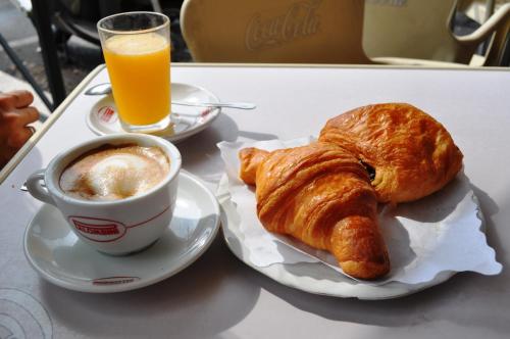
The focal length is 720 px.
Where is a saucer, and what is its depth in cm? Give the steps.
Position in the image: (132, 268)
Edge pixels: (32, 265), (217, 227)
Apparent span = √((217 − 32)² + (265 − 227)²) = 189 px
Physical span ≈ 12.9 cm
Distance from the camera = focal length × physical span / apparent span = 720 × 12.9 / 189 = 49.1 cm
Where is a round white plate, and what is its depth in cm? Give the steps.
Position in the image: (309, 272)
Edge pixels: (223, 231), (442, 282)
Apparent span = √((442 − 223)² + (282 − 231)²) = 225 px
Physical span ≈ 14.5 cm
Distance from the camera = focal length × physical span / apparent span = 720 × 14.5 / 225 = 46.4 cm
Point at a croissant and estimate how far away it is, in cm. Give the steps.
Position in the image: (319, 203)
Edge pixels: (245, 148), (389, 260)
Apparent span = √((389 − 245)² + (260 − 148)²) = 182 px
Physical span ≈ 12.5 cm
Distance from the camera = focal length × physical span / apparent span = 720 × 12.5 / 182 = 49.5 cm
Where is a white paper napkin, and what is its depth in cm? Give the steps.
Position in the image: (400, 226)
Edge pixels: (233, 201), (492, 248)
Apparent span = √((492 − 233)² + (248 − 201)²) = 263 px
Physical span ≈ 18.1 cm
Distance from the camera = focal length × physical span / apparent span = 720 × 18.1 / 263 = 49.6 cm
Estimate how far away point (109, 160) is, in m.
0.50
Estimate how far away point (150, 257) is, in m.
0.48
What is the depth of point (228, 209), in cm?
52.5
